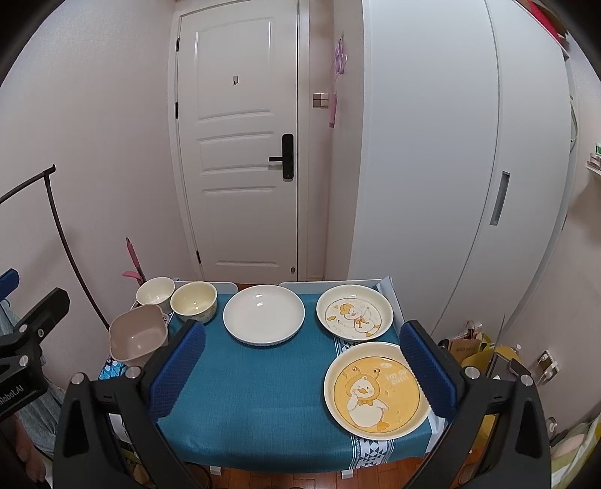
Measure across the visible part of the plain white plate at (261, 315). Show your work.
Physical span ~ 18.0 cm
Edge pixels: (223, 315), (304, 315)
Apparent span = 304 - 223 = 81 px
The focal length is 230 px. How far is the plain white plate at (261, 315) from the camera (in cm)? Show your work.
Distance = focal length * physical span / apparent span = 230 * 18.0 / 81 = 51.1 cm
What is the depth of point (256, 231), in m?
1.50
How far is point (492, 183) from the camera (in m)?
0.54
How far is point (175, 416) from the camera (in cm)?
28.5
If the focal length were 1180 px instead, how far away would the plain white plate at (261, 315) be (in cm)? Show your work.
Distance = focal length * physical span / apparent span = 1180 * 18.0 / 81 = 262.2 cm
